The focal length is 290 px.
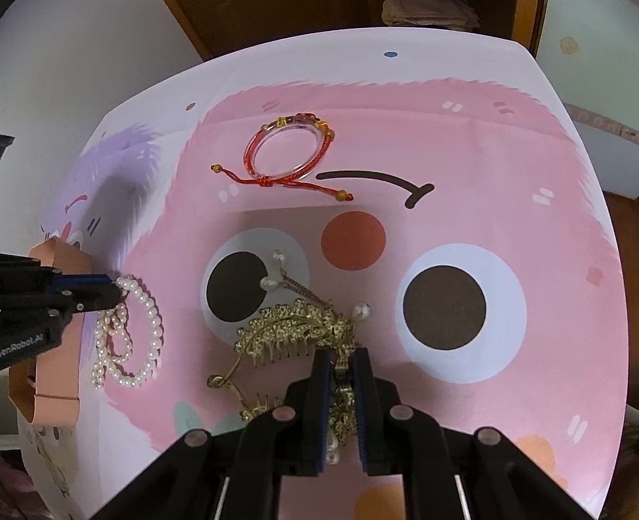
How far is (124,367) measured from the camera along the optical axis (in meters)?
0.16

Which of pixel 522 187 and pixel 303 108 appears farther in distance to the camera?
pixel 303 108

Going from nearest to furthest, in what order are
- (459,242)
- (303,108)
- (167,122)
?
(459,242) < (303,108) < (167,122)

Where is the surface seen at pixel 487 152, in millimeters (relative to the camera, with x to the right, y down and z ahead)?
(104, -70, 150)

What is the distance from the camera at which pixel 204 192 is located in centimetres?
19.5

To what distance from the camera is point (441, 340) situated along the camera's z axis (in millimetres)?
119

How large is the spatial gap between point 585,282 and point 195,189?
264mm

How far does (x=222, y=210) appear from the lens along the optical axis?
7.17 inches

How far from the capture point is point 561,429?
3.27 inches

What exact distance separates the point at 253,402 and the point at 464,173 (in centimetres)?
17.2

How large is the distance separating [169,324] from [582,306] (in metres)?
0.24

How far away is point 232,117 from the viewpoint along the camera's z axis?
0.23m

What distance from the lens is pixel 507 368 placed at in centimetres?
10.5

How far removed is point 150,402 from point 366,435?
0.491 ft

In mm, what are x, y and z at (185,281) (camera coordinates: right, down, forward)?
(-86, 12, 169)

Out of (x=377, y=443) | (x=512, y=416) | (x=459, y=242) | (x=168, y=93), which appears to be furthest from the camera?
(x=168, y=93)

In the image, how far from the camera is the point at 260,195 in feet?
0.58

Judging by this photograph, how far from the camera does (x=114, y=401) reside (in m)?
0.15

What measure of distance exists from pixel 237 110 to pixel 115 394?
253 millimetres

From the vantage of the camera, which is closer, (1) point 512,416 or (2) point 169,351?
(1) point 512,416

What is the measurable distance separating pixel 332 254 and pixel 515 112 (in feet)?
0.58

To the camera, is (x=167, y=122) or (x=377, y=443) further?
(x=167, y=122)

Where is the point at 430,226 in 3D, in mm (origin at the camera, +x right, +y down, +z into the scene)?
(58, -18, 141)
